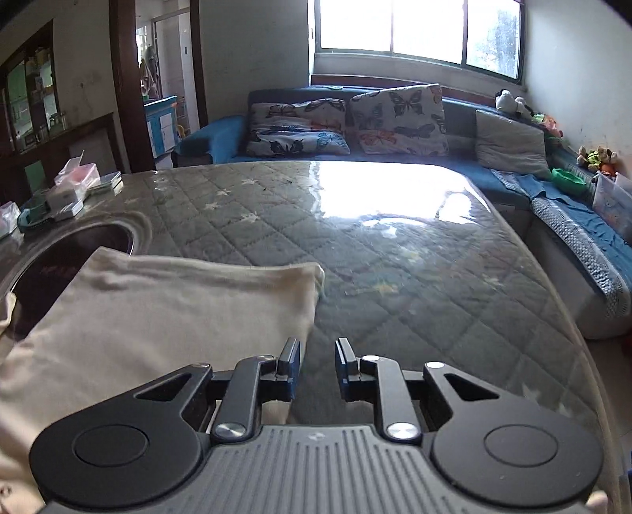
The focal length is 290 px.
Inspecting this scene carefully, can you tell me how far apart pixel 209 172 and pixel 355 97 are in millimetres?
1525

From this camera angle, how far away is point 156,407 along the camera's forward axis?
62 millimetres

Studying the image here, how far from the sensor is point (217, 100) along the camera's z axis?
1807 millimetres

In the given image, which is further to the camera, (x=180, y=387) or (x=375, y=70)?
(x=375, y=70)

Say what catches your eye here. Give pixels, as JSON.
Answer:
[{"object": "plastic bin", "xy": [612, 202]}]

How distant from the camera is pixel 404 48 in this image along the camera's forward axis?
6.593 ft

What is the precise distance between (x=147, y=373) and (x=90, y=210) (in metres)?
0.43

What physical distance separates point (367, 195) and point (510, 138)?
1888mm

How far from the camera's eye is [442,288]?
9.93 inches

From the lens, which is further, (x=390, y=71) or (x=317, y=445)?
(x=390, y=71)

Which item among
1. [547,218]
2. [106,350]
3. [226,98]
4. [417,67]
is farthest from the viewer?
[417,67]

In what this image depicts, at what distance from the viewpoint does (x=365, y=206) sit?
37.4 centimetres

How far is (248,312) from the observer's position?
0.23 m

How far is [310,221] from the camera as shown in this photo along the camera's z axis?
0.34 metres

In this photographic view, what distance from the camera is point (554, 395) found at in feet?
0.51

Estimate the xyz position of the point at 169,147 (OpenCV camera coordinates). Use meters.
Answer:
(-1.783, -1.530, 2.990)

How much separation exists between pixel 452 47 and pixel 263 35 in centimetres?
175.8

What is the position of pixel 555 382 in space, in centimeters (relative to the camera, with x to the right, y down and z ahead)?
(19.0, 8.7, 16.3)
